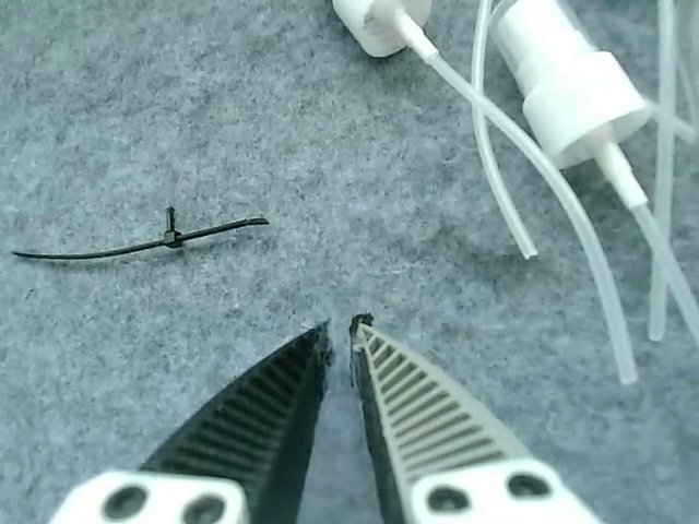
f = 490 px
The scene depth at point x=22, y=358 is 7.1 inches.
Relative to the camera, point x=147, y=111 sits at a depth of 6.8 inches.
A straight line from point x=463, y=50 to point x=287, y=93 would be 2.1 inches long.
The camera sees point x=89, y=368 at a depth of 6.7 inches.
Point x=474, y=115 has a depth from the camera of 4.8 inches.
From where the picture was taken, point x=463, y=50 is about 5.4 inches away.
